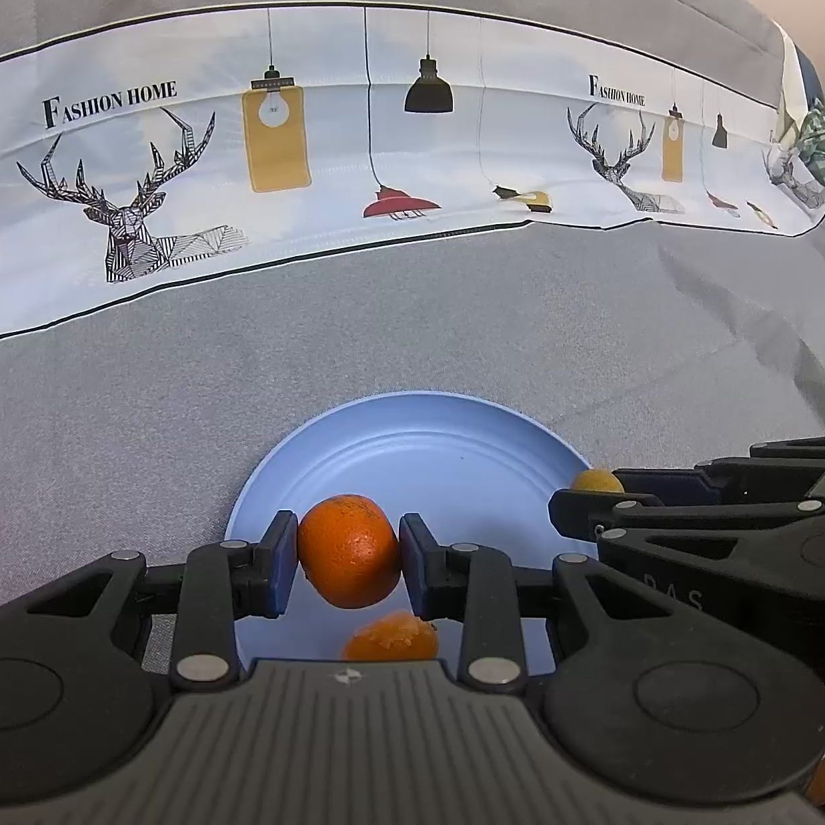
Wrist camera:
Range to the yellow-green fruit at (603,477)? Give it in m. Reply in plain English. The yellow-green fruit at (603,477) sits 0.184m from the camera.
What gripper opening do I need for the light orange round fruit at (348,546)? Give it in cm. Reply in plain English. The span of the light orange round fruit at (348,546) from edge to edge is 2.9cm.
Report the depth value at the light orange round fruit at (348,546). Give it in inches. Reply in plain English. In this image, the depth of the light orange round fruit at (348,546) is roughly 5.4in.
